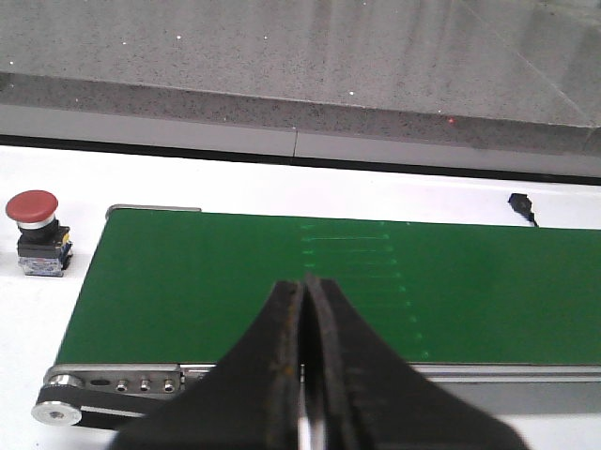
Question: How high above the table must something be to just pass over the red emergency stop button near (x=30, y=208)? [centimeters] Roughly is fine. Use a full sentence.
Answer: The top of the red emergency stop button near (x=30, y=208) is 8 cm above the table.

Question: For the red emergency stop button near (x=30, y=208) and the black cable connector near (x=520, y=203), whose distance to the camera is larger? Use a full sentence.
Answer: In terms of distance to the camera, between the red emergency stop button near (x=30, y=208) and the black cable connector near (x=520, y=203) the larger belongs to the black cable connector.

